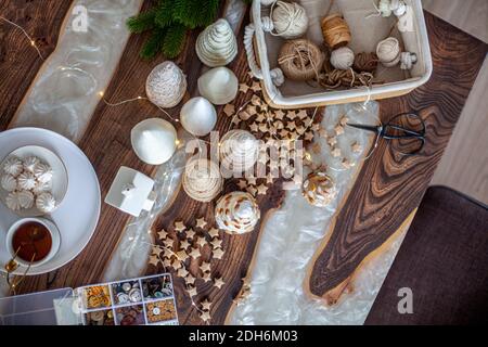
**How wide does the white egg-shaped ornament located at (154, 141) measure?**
6.0 centimeters

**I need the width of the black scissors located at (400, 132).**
5.2 centimeters

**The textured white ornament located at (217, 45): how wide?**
5.3 centimeters

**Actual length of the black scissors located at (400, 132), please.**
10.6 centimeters

